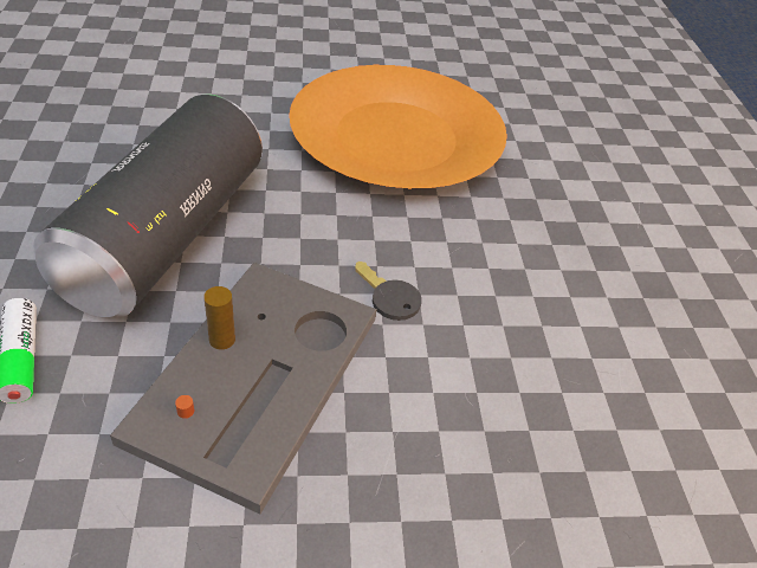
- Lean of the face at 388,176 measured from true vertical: 70 degrees
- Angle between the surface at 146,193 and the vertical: 66 degrees
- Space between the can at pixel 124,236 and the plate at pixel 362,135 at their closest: 3.0 centimetres
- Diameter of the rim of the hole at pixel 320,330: 2.5 centimetres
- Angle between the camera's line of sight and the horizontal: 46 degrees
